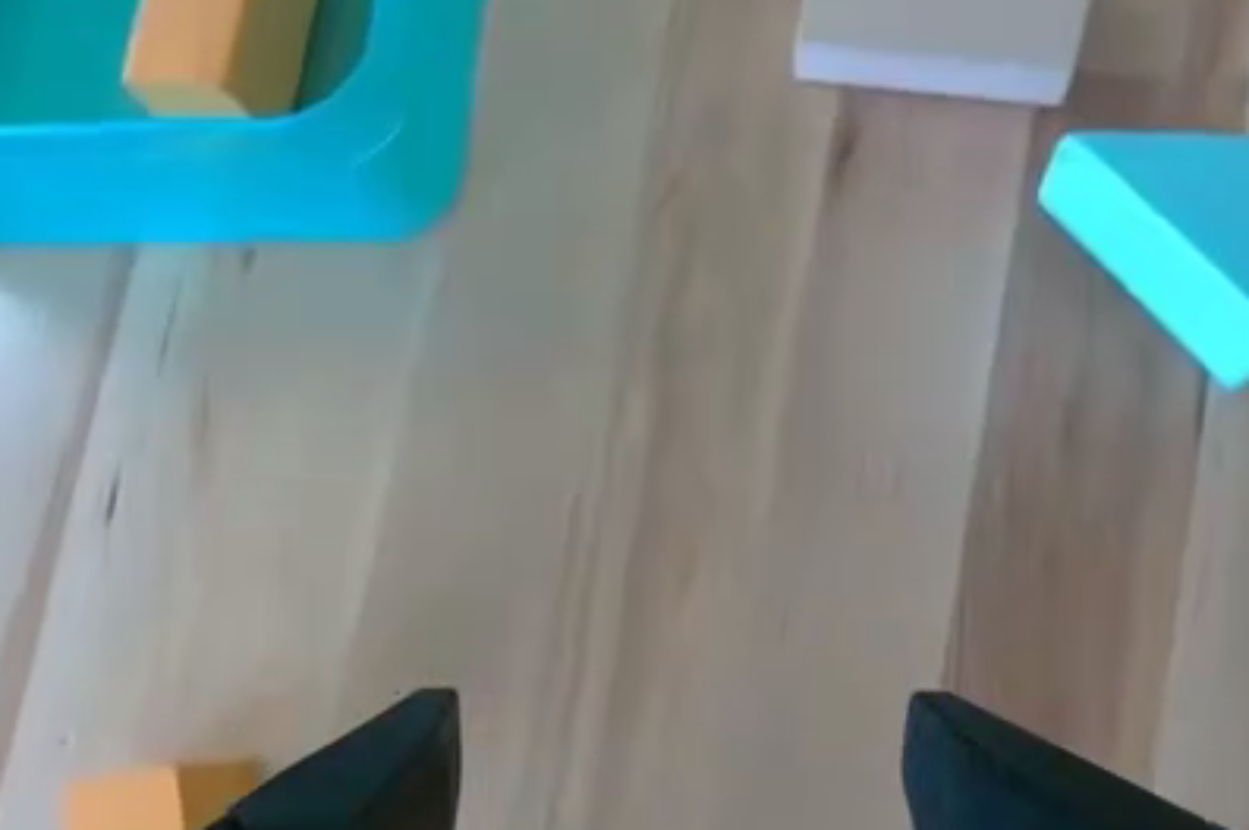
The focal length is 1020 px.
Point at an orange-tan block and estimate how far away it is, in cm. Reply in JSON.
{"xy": [218, 39], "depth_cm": 24.0}
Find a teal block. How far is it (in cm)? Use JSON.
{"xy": [1171, 199], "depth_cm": 19.4}
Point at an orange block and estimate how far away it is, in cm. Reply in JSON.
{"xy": [136, 809], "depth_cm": 21.9}
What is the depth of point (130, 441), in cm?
26.6
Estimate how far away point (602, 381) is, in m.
0.242
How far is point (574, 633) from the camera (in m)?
0.235
